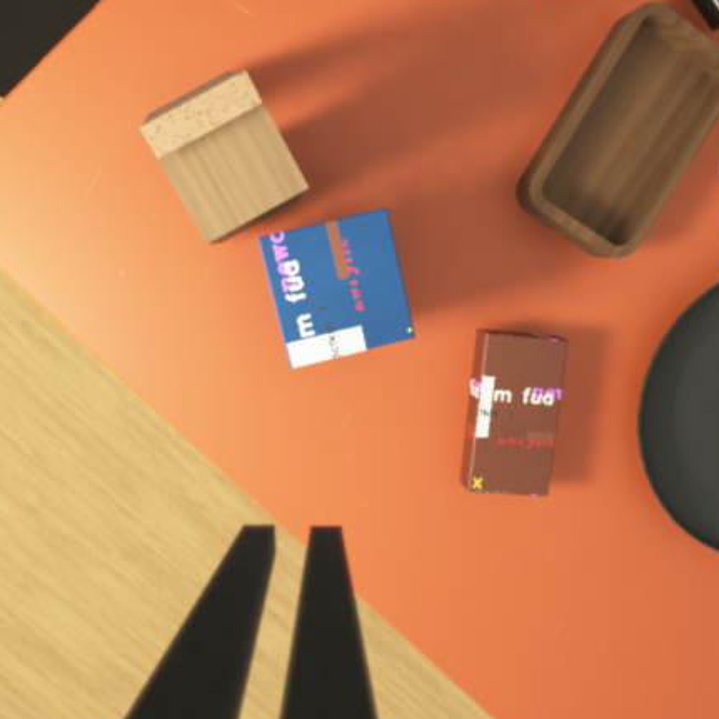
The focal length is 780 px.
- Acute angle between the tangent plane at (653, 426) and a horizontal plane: 24°
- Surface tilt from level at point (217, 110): 13°
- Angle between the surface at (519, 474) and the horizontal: 0°
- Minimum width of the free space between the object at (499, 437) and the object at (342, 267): 5.1 centimeters
